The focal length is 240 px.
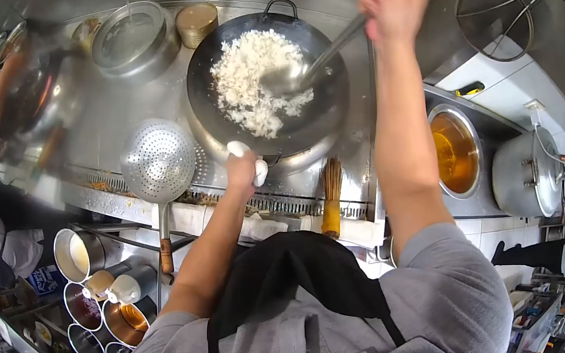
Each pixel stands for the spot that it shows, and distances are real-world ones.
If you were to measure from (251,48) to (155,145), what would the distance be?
0.426 meters

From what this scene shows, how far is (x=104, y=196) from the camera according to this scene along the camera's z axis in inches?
25.30

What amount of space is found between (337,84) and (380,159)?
395mm

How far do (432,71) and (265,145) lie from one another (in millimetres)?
540

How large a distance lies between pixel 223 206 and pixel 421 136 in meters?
0.345

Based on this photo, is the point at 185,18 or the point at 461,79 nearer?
the point at 461,79

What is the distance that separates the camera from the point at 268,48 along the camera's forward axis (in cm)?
66.2

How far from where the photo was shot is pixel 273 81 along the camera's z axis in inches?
20.62

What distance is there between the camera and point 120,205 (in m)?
0.644

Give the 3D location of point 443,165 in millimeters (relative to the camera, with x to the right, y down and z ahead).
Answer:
(531, -28, 659)

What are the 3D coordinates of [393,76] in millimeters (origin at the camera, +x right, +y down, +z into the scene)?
(140, -124, 258)

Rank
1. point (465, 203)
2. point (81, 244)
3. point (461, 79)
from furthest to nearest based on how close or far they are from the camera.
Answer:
point (465, 203) → point (461, 79) → point (81, 244)

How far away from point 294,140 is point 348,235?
342 millimetres

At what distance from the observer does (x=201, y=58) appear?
0.585 meters

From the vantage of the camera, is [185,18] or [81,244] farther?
[185,18]

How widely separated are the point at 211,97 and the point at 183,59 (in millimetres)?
343

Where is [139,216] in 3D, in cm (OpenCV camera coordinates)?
(-45.3, 13.4, 65.4)

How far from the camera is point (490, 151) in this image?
0.799 m

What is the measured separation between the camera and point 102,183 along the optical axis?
0.698 m

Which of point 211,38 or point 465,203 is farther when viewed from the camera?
point 465,203

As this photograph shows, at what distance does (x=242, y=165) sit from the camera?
0.468 m

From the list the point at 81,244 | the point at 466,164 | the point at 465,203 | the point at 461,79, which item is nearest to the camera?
the point at 81,244

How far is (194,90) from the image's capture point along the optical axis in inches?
22.46
